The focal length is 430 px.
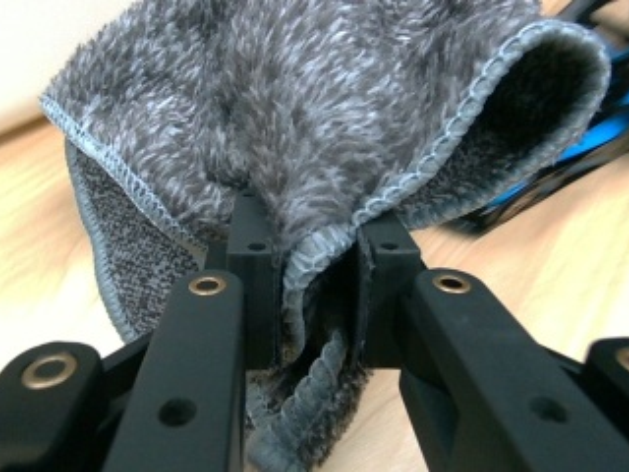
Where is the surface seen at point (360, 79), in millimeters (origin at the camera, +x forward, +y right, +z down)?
(104, 11, -38)

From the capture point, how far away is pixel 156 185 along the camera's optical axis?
110 mm

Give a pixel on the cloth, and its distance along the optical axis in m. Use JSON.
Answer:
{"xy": [325, 109], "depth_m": 0.101}

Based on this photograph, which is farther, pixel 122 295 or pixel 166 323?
pixel 122 295

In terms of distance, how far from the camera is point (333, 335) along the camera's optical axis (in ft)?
0.307

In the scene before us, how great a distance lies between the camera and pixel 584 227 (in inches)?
7.62

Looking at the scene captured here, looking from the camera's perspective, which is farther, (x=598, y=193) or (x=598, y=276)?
(x=598, y=193)

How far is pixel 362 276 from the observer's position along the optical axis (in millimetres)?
88

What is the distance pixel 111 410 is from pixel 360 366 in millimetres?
50

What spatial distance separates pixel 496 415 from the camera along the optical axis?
5.2cm

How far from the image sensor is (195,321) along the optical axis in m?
0.066

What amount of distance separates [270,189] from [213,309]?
3.9 centimetres

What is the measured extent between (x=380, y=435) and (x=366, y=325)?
6.7cm

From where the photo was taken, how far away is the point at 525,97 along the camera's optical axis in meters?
0.109

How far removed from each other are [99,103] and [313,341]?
9.1 cm

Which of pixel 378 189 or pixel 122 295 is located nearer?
pixel 378 189

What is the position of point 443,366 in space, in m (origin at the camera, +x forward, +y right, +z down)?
(0.067, 0.019, 0.020)

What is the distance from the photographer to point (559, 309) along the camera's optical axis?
0.168 meters
